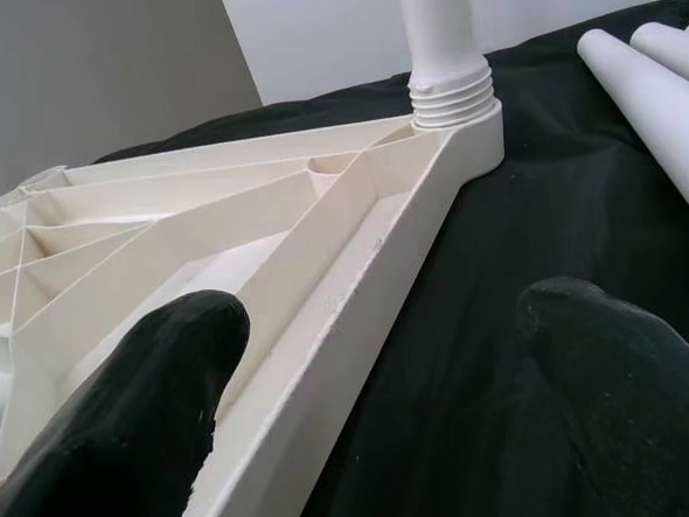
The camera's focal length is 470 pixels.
In the depth comparison of point <297, 426> and point <471, 83>, the closer one is point <297, 426>.
In the depth comparison of point <39, 284> and point <667, 163>, the closer one is point <667, 163>.
In the depth comparison of point <360, 200> and point <218, 332>, the closer one is point <218, 332>.
